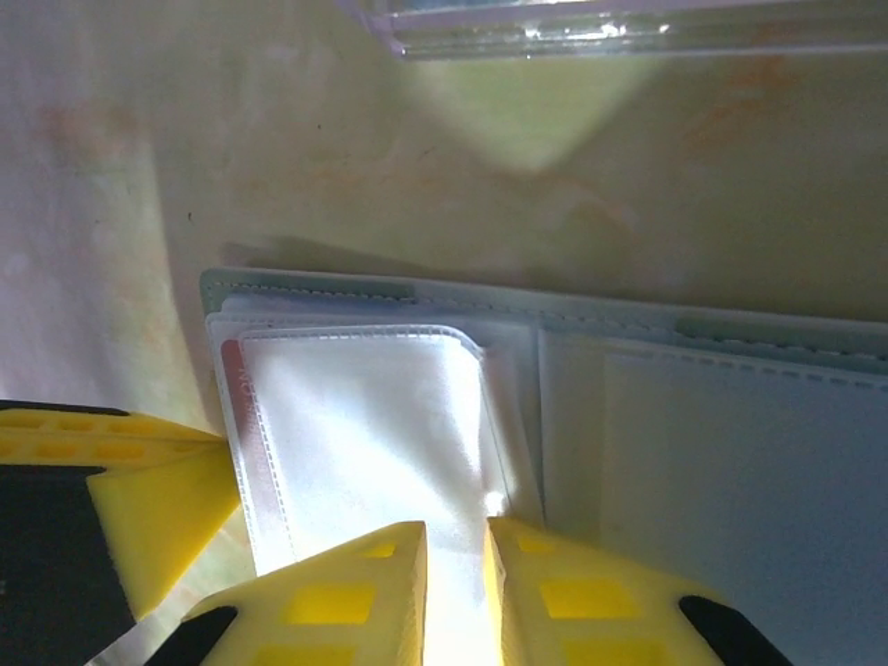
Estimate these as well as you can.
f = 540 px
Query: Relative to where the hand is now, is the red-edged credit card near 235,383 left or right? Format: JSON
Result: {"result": "left"}
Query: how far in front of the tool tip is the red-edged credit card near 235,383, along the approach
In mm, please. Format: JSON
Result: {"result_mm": 31}
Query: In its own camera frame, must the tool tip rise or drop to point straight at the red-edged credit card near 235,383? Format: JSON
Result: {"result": "up"}
